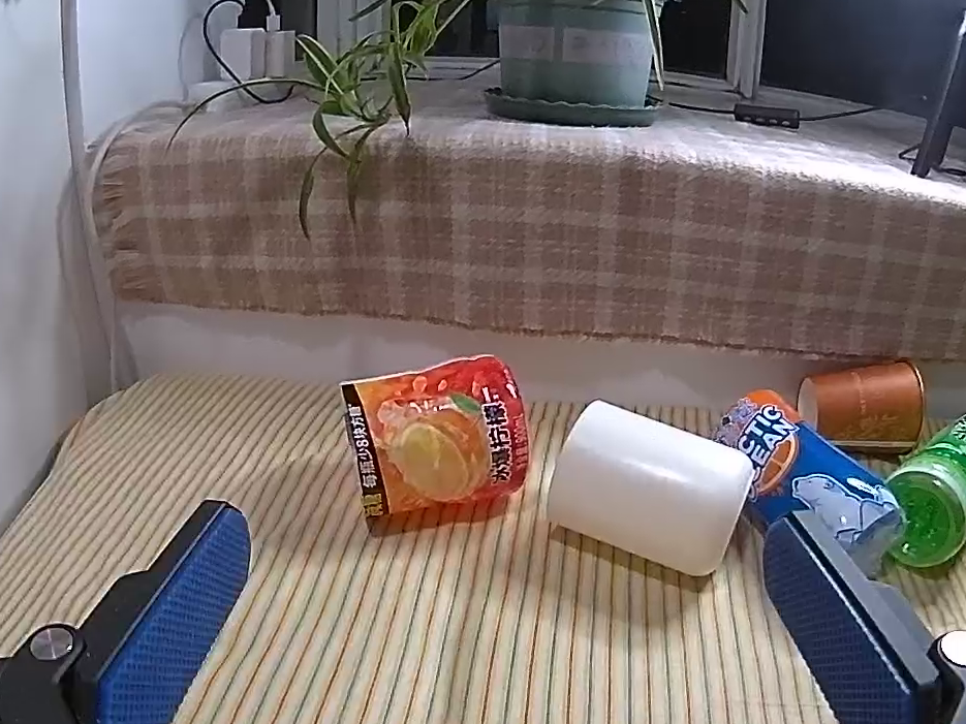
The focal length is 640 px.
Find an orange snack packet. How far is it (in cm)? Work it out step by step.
Position in the image: (443, 432)
Edges: (356, 454), (524, 418)
Size in pixels = sqrt((524 - 356)^2 + (454 - 418)^2) = 172 px
Actual size ≈ 9.2 cm
Depth = focal length * actual size / size in pixels = 640 * 9.2 / 172 = 34.2 cm
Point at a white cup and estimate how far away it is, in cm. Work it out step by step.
Position in the image: (639, 483)
Edges: (624, 550), (671, 426)
Size in pixels = sqrt((671 - 624)^2 + (550 - 426)^2) = 133 px
Actual size ≈ 7.0 cm
Depth = focal length * actual size / size in pixels = 640 * 7.0 / 133 = 33.7 cm
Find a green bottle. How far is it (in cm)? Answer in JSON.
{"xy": [942, 489], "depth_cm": 29.0}
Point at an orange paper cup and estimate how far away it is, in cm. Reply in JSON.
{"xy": [868, 409], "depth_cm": 39.0}
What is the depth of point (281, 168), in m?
0.41
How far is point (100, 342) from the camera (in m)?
0.47
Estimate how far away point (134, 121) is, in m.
0.45
